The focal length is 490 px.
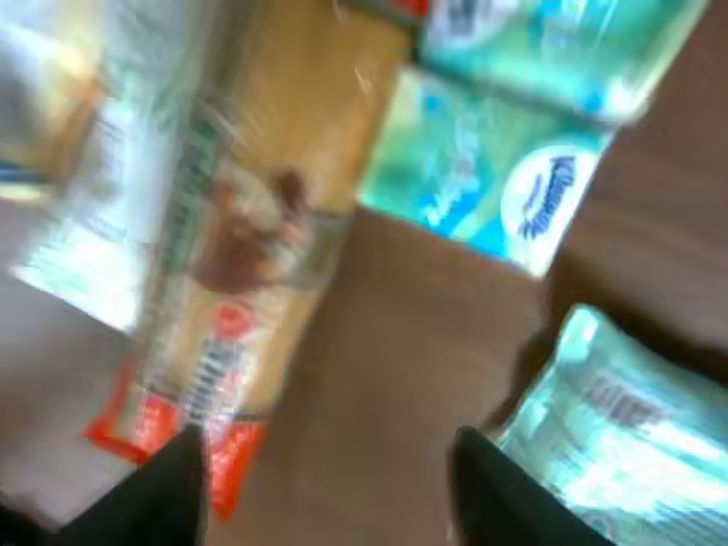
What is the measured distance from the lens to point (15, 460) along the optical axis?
1.083 ft

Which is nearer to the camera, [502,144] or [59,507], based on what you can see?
[502,144]

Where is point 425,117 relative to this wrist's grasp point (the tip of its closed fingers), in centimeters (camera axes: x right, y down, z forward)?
(2.9, -8.9, 8.0)

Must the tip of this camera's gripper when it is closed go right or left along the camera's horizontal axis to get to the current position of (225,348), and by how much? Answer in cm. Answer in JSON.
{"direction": "left", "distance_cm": 5.6}

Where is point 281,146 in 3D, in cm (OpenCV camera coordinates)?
(-3.2, -4.8, 18.5)

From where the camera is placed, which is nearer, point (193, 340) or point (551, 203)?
point (551, 203)

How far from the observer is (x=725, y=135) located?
7.06 inches

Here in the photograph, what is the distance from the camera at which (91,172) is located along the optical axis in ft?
0.716

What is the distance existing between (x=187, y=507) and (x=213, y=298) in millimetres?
144

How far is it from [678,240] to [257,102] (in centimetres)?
16.6

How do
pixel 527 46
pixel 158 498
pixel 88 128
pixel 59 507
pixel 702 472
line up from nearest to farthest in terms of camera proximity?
pixel 158 498, pixel 527 46, pixel 702 472, pixel 88 128, pixel 59 507

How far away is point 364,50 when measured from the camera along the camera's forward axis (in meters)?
0.169

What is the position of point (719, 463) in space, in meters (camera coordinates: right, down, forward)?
(0.131, 0.070, 0.191)

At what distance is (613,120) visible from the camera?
163mm

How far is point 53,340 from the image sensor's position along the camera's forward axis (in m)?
0.290

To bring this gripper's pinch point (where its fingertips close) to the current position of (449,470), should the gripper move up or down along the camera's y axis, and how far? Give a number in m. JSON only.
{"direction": "down", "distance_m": 0.061}

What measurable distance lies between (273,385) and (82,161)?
141 mm

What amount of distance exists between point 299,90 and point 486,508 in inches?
5.89

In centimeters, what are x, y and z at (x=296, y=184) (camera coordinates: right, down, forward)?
(-2.6, -3.4, 18.9)

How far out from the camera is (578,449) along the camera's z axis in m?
0.210

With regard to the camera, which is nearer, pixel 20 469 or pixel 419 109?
pixel 419 109

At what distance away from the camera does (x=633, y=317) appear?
7.93 inches

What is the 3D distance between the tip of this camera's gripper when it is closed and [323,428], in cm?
16.6

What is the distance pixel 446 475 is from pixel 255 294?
0.419ft

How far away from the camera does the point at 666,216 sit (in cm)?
19.0

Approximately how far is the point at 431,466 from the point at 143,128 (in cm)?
20.3

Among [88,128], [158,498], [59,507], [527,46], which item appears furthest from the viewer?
[59,507]
